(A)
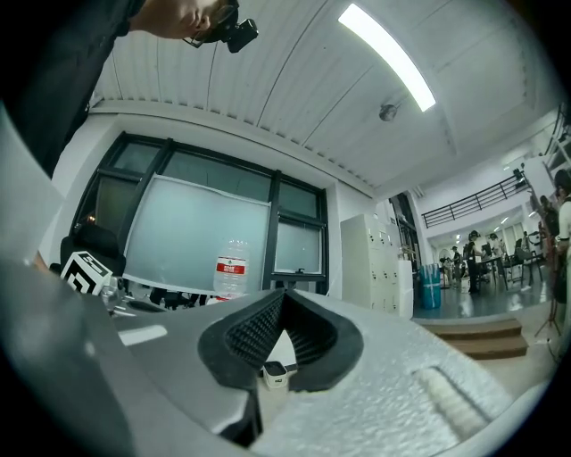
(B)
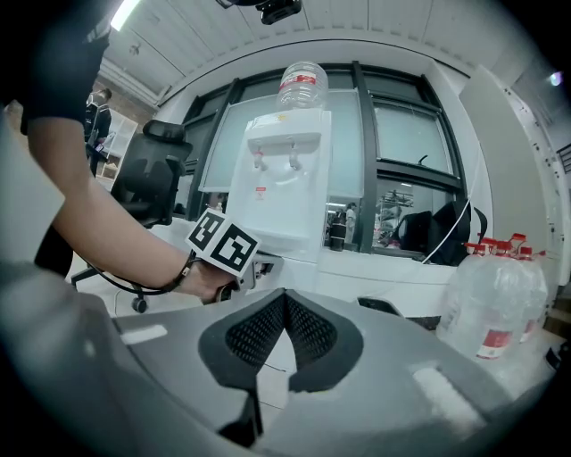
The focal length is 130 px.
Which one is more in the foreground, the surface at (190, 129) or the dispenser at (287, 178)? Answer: dispenser at (287, 178)
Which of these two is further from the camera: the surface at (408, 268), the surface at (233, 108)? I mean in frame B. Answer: surface at (233, 108)
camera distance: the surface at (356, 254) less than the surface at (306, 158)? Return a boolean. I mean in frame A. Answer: true
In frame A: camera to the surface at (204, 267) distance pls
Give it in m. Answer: 1.28
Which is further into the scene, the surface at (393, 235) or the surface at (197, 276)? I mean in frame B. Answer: surface at (393, 235)
